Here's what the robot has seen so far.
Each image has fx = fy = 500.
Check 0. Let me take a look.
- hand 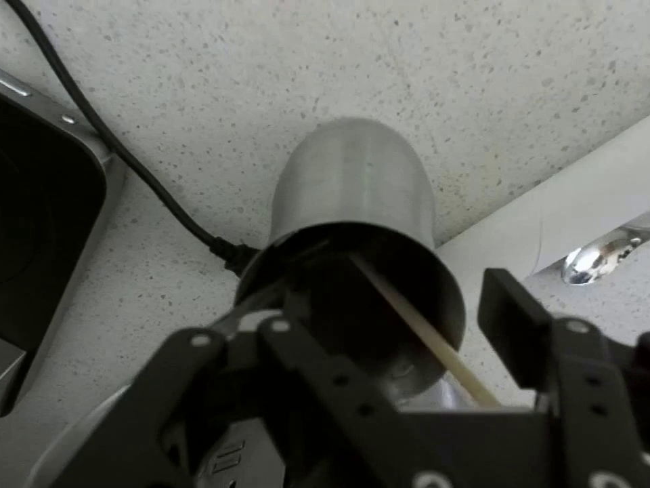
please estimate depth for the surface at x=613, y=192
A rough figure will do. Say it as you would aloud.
Twenty-seven centimetres.
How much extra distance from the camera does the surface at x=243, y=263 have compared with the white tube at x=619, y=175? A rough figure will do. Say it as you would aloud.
Six centimetres.
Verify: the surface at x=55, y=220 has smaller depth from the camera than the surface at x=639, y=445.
No.
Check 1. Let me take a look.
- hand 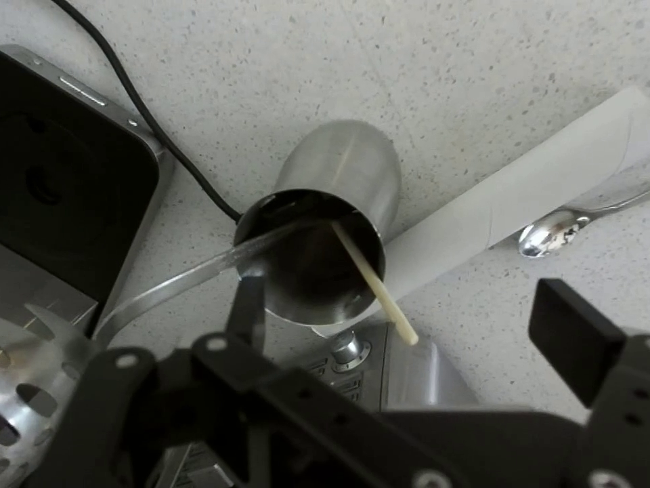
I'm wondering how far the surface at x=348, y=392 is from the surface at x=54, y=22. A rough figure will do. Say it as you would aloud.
Thirty-seven centimetres.
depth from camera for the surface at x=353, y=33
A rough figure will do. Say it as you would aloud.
Thirty-five centimetres.
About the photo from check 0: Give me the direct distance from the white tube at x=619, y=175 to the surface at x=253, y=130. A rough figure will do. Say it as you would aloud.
Twenty-one centimetres.
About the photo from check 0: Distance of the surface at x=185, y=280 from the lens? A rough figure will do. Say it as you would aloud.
Thirty-six centimetres.
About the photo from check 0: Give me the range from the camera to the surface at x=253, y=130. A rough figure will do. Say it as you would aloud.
Thirty-one centimetres.
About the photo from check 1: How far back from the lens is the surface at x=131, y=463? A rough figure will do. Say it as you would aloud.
Eight centimetres.
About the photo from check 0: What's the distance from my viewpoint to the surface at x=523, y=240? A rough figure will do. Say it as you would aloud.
Twenty-nine centimetres.
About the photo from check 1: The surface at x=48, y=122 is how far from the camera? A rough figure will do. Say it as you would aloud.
Thirty-eight centimetres.
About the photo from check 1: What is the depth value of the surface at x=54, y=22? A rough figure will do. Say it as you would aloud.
Thirty-eight centimetres.
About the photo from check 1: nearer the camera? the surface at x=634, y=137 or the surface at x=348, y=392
The surface at x=634, y=137.
